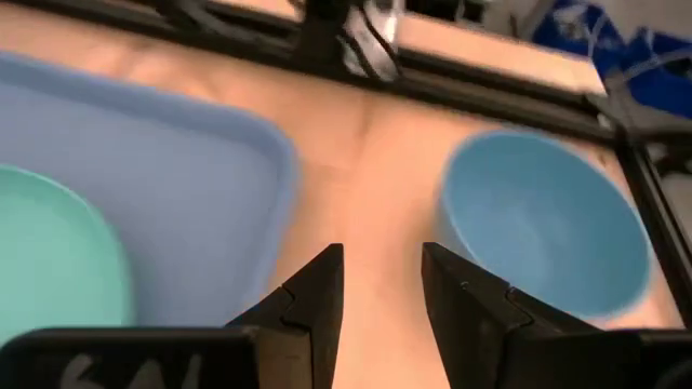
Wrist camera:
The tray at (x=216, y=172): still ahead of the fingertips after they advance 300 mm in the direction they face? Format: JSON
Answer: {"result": false}
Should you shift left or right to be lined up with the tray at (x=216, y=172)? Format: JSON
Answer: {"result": "left"}
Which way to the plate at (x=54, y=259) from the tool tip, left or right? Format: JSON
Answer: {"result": "left"}
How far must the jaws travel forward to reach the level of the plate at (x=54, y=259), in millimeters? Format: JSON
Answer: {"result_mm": 112}
